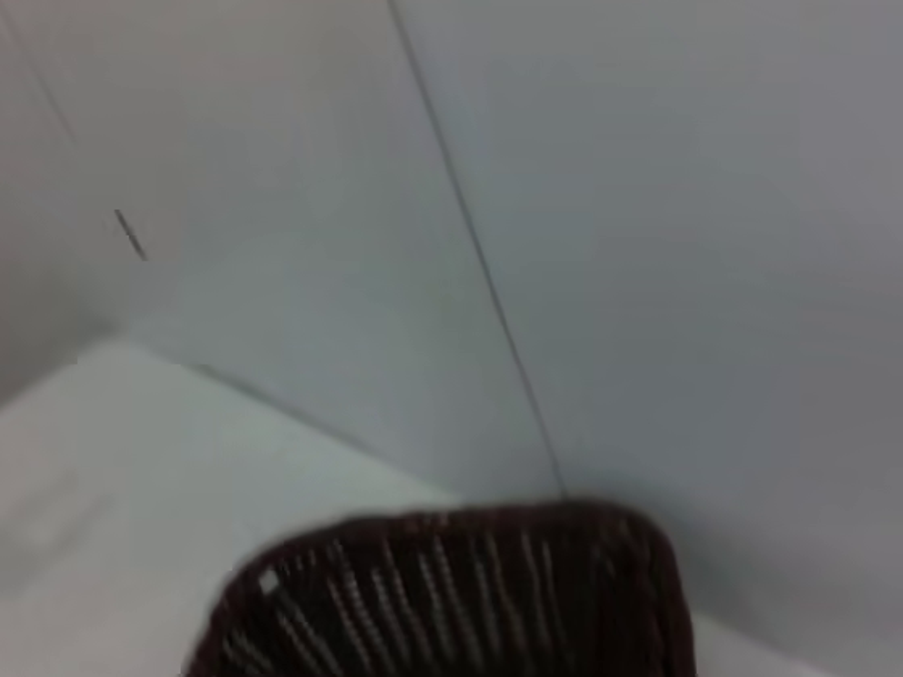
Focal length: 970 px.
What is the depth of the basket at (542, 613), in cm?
41.7
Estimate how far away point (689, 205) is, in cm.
32.0
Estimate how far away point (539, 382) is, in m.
0.448
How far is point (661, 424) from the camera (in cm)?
40.3
